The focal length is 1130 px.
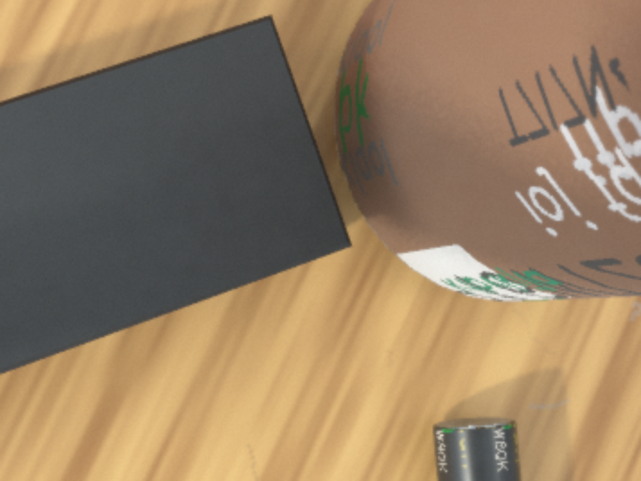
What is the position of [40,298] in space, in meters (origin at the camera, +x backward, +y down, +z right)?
(-0.157, 0.008, -0.040)

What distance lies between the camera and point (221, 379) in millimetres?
197

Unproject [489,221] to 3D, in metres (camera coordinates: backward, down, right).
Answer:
(-0.165, -0.003, 0.023)

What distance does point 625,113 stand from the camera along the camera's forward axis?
4.90 inches

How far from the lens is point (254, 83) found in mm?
170

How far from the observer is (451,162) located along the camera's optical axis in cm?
16.3

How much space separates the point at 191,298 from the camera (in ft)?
0.539

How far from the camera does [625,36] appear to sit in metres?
0.120

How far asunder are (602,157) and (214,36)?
0.207 ft

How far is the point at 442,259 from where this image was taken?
0.190 m

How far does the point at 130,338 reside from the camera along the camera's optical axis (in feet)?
0.632
